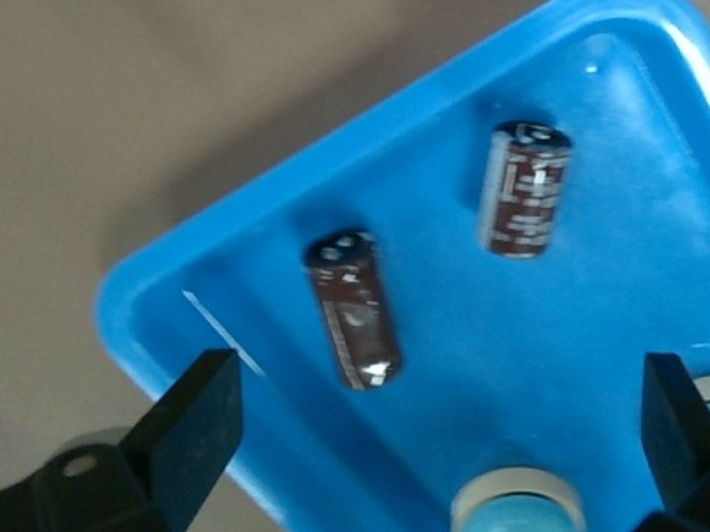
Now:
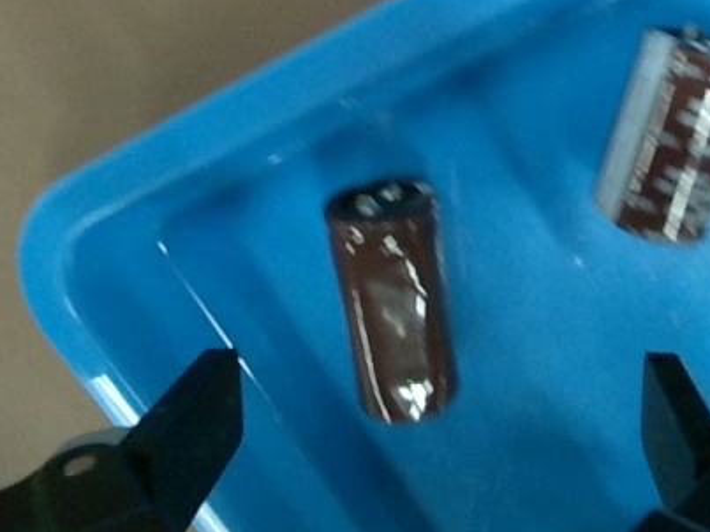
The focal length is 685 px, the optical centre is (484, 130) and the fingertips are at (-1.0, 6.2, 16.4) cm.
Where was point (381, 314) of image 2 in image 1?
[347, 322]
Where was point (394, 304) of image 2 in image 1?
[356, 315]
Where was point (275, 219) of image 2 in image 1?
[266, 265]
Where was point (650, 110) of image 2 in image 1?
[500, 182]
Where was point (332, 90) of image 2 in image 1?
[300, 190]
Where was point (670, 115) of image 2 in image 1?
[514, 184]
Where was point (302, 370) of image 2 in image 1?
[296, 364]
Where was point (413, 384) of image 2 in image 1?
[375, 364]
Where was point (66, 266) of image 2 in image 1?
[126, 319]
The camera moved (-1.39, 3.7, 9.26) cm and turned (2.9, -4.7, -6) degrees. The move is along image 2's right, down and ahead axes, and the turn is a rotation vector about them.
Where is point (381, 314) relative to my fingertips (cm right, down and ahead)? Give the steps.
In image 1: (347, 322)
Lens distortion: small
Without the rotation = (347, 322) rotated by (-2.9, 4.7, 6) degrees = (382, 344)
Disparity in y = 344 - 314 = 30 px
Pixels from centre = 344 - 130 = 214 px
Depth = (focal length × move down - pixels from centre × move ahead) / disparity = (685 × 3.7 - 214 × 9.26) / 30 = (2534.5 - 1981.64) / 30 = 552.86 / 30 = 18.4 cm
Right of the camera = (x - centre x) × depth / focal length = (381 - 484) × 18.4 / 685 = -2.8 cm
Down from the camera = (y - centre y) × depth / focal length = (314 - 130) × 18.4 / 685 = 4.9 cm
Offset = (right, down, depth) - fingertips = (-2.8, 4.9, 18.4) - (-1.0, 6.2, 16.4) = (-1.8, -1.3, 2.0) cm
Would closing now pinch that exact spot? no
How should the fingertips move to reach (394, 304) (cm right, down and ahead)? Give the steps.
In image 1: (356, 315)
Lens distortion: small
Without the rotation = (356, 315) rotated by (-2.9, 4.7, 6) degrees = (392, 338)
Disparity in y = 338 - 304 = 34 px
Pixels from centre = 338 - 130 = 208 px
Depth = (focal length × move down - pixels from centre × move ahead) / disparity = (685 × 3.7 - 208 × 9.26) / 34 = (2534.5 - 1926.08) / 34 = 608.42 / 34 = 17.9 cm
Right of the camera = (x - centre x) × depth / focal length = (394 - 484) × 17.9 / 685 = -2.4 cm
Down from the camera = (y - centre y) × depth / focal length = (304 - 130) × 17.9 / 685 = 4.5 cm
Offset = (right, down, depth) - fingertips = (-2.4, 4.5, 17.9) - (-1.0, 6.2, 16.4) = (-1.4, -1.7, 1.5) cm
Would closing now pinch that exact spot? maybe
